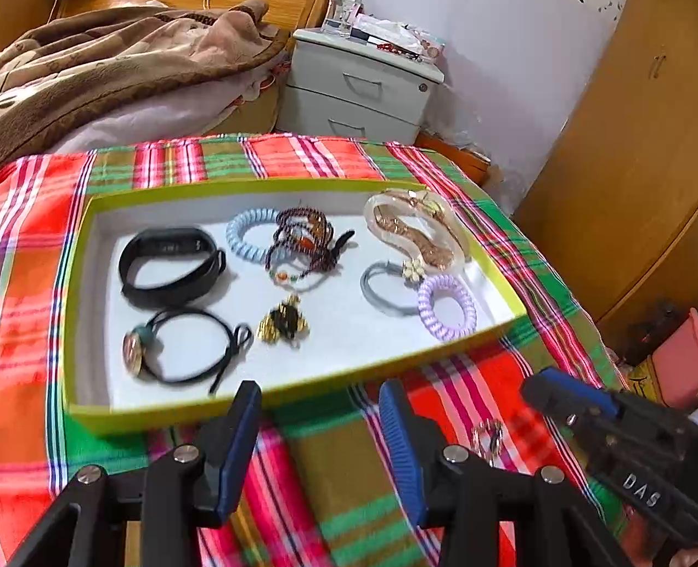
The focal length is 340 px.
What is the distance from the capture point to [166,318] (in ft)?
0.534

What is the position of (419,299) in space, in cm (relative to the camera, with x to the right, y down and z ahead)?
(4.7, 1.0, 22.2)

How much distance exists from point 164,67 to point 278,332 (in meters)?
0.565

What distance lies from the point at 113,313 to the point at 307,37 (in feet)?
2.713

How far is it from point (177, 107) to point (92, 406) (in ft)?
1.689

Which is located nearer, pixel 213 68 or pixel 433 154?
pixel 433 154

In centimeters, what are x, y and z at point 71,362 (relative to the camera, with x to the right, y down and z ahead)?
(-12.0, 3.3, 10.7)

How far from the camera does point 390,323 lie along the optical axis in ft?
0.699

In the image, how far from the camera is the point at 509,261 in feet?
1.028

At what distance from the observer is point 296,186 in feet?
0.795

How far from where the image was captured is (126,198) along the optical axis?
0.182 meters

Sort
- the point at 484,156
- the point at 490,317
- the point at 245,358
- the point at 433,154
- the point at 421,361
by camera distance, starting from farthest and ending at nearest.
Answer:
1. the point at 484,156
2. the point at 433,154
3. the point at 490,317
4. the point at 421,361
5. the point at 245,358

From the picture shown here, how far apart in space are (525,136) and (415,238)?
1258mm

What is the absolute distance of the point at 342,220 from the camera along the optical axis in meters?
0.270

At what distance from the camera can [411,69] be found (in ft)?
2.366

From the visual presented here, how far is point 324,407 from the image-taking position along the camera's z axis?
0.161 meters

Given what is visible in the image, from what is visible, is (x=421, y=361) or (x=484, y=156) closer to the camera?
(x=421, y=361)

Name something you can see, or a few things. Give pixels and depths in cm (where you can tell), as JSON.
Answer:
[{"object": "blue coil", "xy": [247, 235], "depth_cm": 22.7}, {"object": "grey tie", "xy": [387, 284]}, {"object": "gold-and-black brooch", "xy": [284, 325], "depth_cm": 17.4}, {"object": "black band", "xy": [170, 265]}, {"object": "purple coil", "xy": [448, 306], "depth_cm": 24.2}, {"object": "black cord tie", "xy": [192, 347]}]
